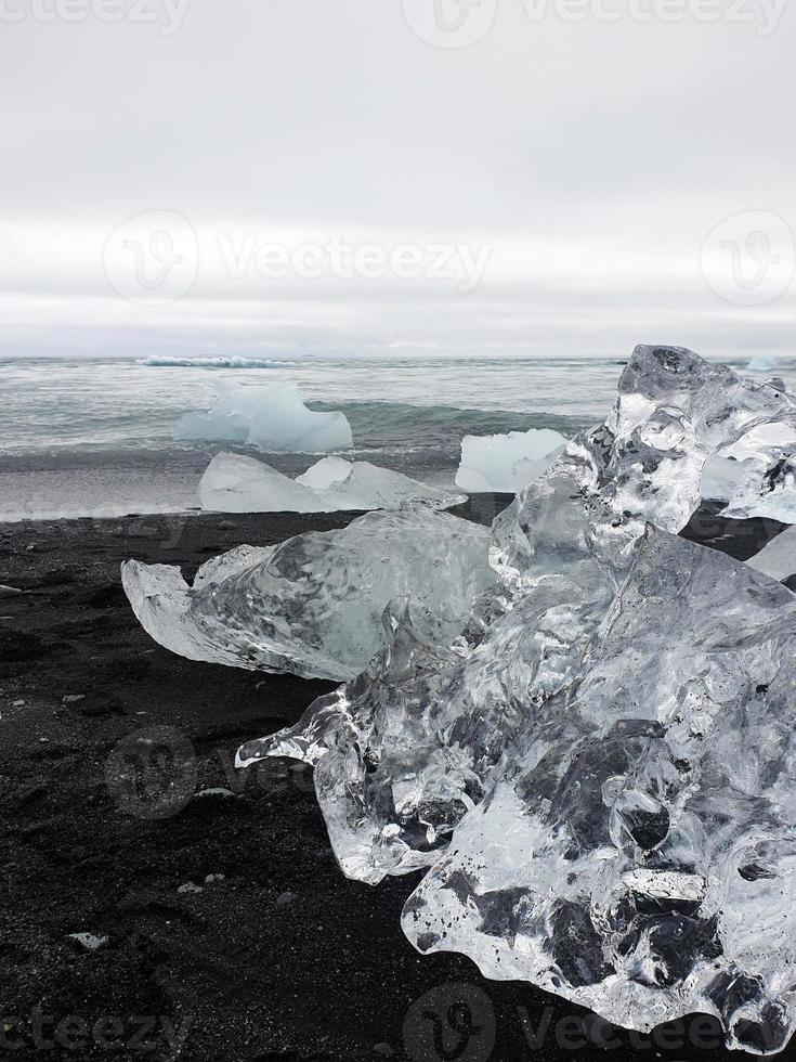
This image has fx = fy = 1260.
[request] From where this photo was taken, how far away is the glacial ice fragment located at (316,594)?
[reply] around 3405 mm
